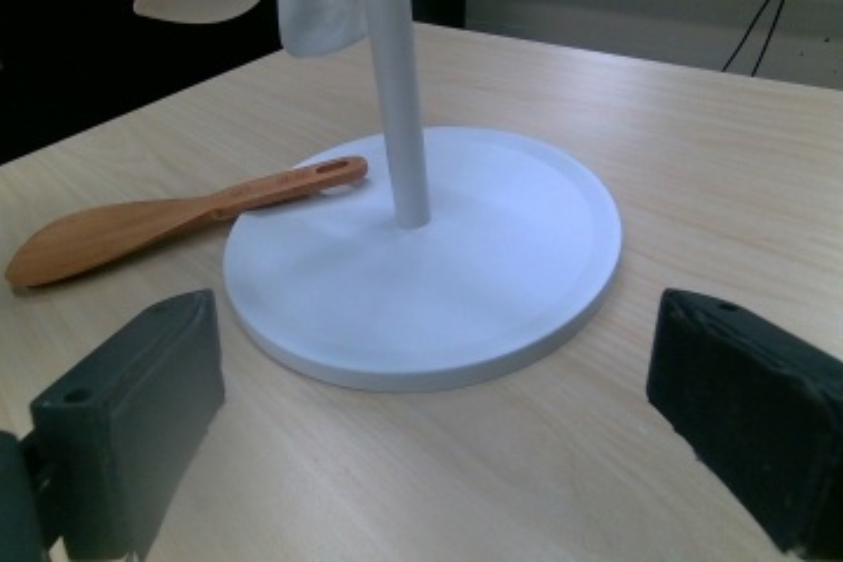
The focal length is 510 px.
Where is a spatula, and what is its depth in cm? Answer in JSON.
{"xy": [104, 232], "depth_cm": 30.9}
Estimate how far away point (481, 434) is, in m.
0.188
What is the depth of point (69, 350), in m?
0.253
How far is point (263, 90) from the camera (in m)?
0.485
